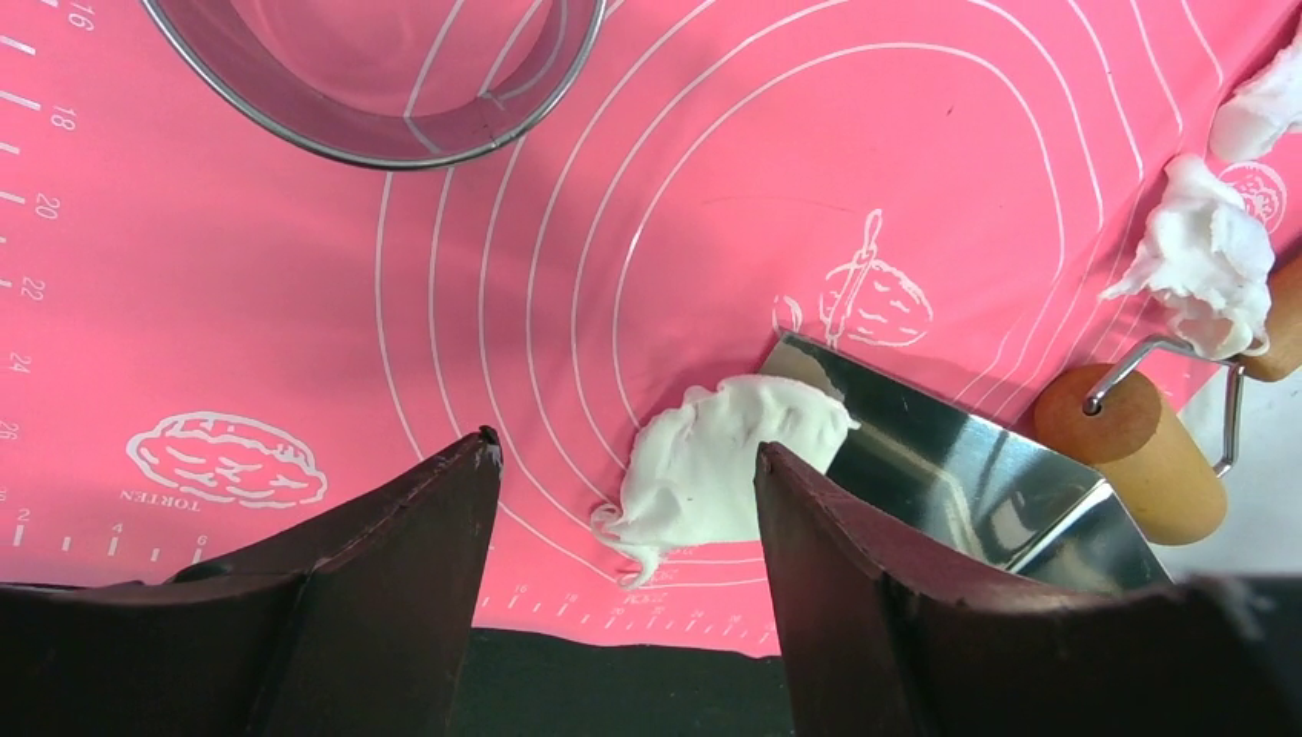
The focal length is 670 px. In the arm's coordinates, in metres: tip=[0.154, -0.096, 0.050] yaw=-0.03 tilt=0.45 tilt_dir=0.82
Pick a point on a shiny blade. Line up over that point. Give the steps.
Shiny blade: pixel (969, 482)
Going straight down, the gripper lands at: (582, 358)
Error right in the image ≈ 0.110 m
Error up in the image ≈ -0.041 m
Image right, in the arm's axes = (cos(yaw), sin(yaw)) = (cos(-0.03), sin(-0.03)) = (1.000, -0.030)
Image up, in the arm's axes = (-sin(yaw), cos(yaw)) = (0.030, 1.000)
Move = error right × image right + error up × image up = 0.110 × (1.000, -0.030) + (-0.041) × (0.030, 1.000) = (0.109, -0.044) m
Target = tip + move = (0.154, -0.096) + (0.109, -0.044) = (0.263, -0.140) m
Length of the move = √(0.109² + (-0.044)²) = 0.118 m
Already lined up (within 0.02 m)? 0.118 ≥ 0.02, so no
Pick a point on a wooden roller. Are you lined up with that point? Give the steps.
Wooden roller: pixel (1132, 441)
Going straight down, the gripper lands at: (582, 358)
Error right in the image ≈ 0.178 m
Error up in the image ≈ -0.041 m
Image right, in the arm's axes = (cos(yaw), sin(yaw)) = (cos(-0.03), sin(-0.03)) = (1.000, -0.030)
Image up, in the arm's axes = (-sin(yaw), cos(yaw)) = (0.030, 1.000)
Move = error right × image right + error up × image up = 0.178 × (1.000, -0.030) + (-0.041) × (0.030, 1.000) = (0.177, -0.046) m
Target = tip + move = (0.154, -0.096) + (0.177, -0.046) = (0.331, -0.142) m
Length of the move = √(0.177² + (-0.046)²) = 0.183 m
Lined up (within 0.02 m)? 0.183 ≥ 0.02, so no
